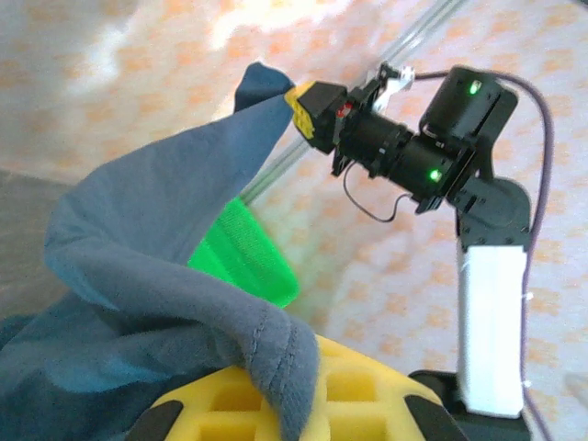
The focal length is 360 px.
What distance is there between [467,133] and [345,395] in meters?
0.325

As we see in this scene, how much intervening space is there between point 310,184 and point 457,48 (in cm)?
47.0

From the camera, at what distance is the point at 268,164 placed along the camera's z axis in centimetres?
101.7

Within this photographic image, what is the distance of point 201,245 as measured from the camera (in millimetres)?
745

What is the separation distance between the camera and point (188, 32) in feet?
2.022

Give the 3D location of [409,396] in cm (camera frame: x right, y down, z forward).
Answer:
(2.2, 3.2, 6.5)

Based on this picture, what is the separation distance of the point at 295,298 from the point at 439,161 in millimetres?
678

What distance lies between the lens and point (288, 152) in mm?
1003

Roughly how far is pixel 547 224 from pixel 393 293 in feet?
1.090

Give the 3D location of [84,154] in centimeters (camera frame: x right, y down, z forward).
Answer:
(-40.7, -13.2, 71.0)

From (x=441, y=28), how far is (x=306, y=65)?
344 mm

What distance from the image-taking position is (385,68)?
405 mm

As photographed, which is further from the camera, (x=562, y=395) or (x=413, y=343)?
(x=413, y=343)

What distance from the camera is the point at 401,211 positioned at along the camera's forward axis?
83.7 cm

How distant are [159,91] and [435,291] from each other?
27.39 inches

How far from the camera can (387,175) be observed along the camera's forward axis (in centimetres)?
37.6

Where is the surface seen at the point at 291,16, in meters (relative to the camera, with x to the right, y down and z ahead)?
(0.004, -0.390, 0.681)

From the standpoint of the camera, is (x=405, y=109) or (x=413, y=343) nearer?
(x=413, y=343)

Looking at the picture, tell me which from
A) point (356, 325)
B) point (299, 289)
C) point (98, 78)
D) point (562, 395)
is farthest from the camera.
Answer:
point (299, 289)

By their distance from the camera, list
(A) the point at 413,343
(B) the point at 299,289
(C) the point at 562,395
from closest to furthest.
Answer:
(C) the point at 562,395 → (A) the point at 413,343 → (B) the point at 299,289

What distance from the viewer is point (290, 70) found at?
2.580ft

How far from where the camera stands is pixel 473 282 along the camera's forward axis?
35.4cm

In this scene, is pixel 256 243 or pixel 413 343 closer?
pixel 413 343
